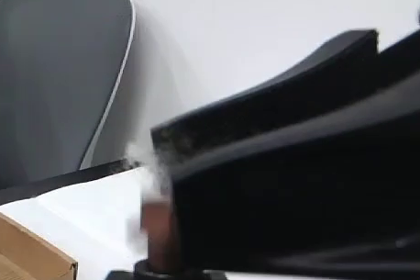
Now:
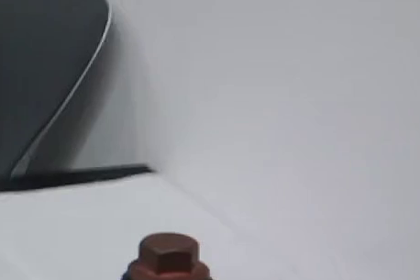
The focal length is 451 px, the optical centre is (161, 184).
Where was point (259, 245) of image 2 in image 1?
hidden
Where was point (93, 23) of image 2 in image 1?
[120, 19]
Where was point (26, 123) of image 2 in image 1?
[79, 128]
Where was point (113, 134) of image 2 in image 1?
[161, 120]
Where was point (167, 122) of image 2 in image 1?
[210, 92]
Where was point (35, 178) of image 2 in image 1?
[98, 168]
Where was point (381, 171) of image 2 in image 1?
out of view
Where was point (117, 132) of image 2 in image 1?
[165, 116]
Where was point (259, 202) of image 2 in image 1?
hidden
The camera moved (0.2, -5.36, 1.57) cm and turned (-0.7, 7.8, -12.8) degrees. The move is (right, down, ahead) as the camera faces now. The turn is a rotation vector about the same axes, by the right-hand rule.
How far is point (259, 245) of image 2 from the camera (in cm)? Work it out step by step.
Match in image 1: hidden, so can't triangulate
Estimated depth ≈ 70.3 cm
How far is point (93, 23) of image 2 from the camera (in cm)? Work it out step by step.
Match in image 1: (120, 19)
Lens distortion: small
With the camera's turn undone = (120, 19) rotated by (0.7, -7.8, 12.8) degrees = (97, -2)
Disparity in y = -2 - 23 = -25 px
Pixels from centre = -2 - 184 = -186 px
Depth = (focal length * move down - pixels from centre * move ahead) / disparity = (451 * (-5.36) - (-186) * 1.57) / (-25) = (-2417.36 - (-292.02)) / (-25) = -2125.34 / (-25) = 85.0 cm
